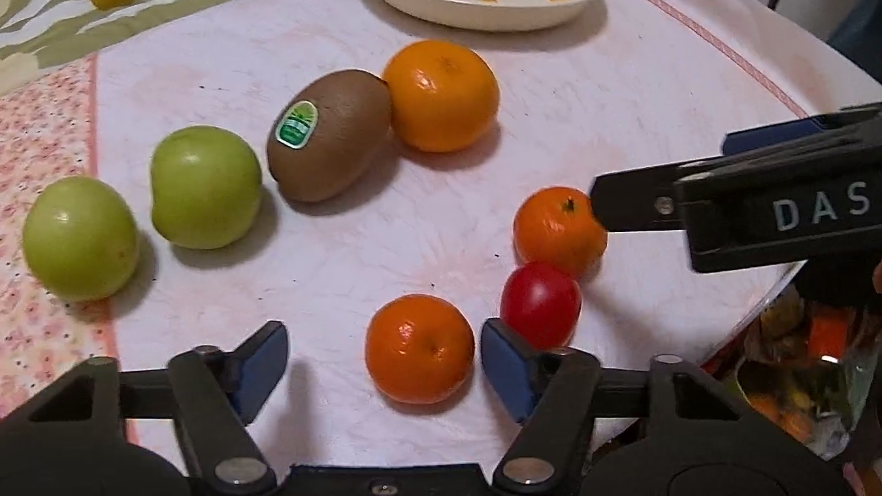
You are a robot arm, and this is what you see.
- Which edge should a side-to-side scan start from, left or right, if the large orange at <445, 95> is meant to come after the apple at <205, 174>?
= left
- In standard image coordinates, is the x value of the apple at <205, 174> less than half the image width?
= yes
